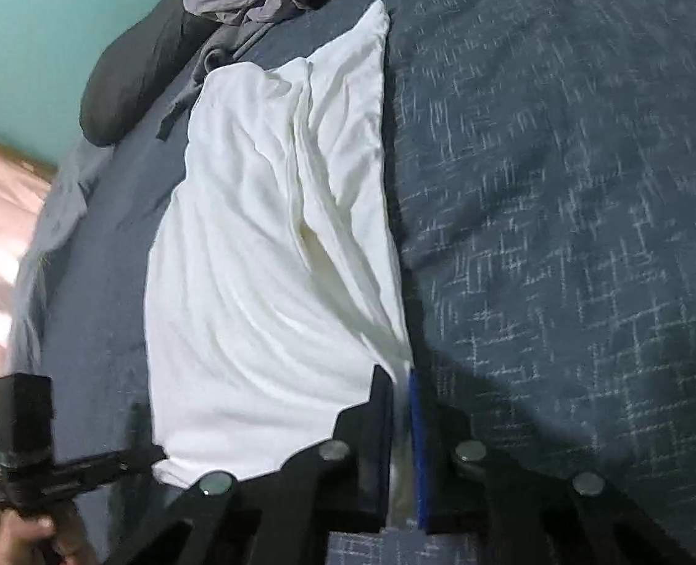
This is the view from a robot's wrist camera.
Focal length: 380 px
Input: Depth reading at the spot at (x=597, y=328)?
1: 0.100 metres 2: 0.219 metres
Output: 1
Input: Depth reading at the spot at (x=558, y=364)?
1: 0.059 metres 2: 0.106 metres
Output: 2
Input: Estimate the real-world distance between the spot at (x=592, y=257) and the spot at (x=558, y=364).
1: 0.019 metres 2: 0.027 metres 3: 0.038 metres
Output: 3
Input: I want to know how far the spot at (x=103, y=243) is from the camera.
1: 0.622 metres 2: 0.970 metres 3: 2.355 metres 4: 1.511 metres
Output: 1
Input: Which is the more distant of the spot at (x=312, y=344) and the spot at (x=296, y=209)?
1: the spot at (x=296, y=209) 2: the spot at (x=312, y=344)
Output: 1
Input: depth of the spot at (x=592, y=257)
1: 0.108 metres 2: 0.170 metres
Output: 1
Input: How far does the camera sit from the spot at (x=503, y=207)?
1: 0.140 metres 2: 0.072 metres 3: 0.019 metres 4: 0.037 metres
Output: 1
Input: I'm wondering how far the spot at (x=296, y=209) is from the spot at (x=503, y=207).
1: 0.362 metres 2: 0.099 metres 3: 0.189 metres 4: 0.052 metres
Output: 2
